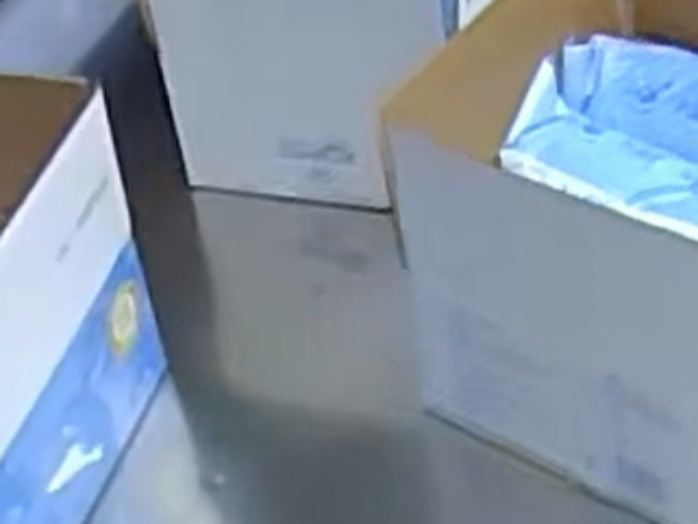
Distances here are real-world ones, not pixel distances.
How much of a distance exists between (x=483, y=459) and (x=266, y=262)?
0.813 ft

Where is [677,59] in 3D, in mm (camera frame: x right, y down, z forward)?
(191, -118, 861)

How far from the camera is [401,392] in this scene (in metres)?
1.015

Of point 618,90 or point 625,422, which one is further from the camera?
point 618,90

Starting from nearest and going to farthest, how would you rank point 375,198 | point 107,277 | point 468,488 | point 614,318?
point 614,318 < point 107,277 < point 468,488 < point 375,198

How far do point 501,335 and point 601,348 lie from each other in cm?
6.0

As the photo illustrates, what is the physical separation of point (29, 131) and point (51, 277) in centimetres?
10.2

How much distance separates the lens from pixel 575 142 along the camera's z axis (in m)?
0.828

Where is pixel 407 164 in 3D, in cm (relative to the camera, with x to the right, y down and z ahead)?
(2.8, -4.7, 71.5)

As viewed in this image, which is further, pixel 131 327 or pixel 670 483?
pixel 131 327

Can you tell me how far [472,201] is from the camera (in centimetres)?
70.2

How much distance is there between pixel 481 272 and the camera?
723mm

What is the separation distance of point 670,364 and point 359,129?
32.2 cm

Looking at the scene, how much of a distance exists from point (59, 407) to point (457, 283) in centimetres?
20.6

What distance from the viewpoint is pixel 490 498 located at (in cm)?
87.7

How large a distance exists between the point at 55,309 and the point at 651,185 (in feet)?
1.028

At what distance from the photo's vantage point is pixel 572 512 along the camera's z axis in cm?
82.3

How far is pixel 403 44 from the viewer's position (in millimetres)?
879

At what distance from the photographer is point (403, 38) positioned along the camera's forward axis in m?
0.876

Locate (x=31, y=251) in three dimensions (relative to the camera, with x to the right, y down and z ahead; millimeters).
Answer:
(-146, -5, 708)

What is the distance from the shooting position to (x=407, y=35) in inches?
34.40

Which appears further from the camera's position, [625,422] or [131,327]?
[131,327]

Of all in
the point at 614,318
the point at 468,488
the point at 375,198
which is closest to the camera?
the point at 614,318
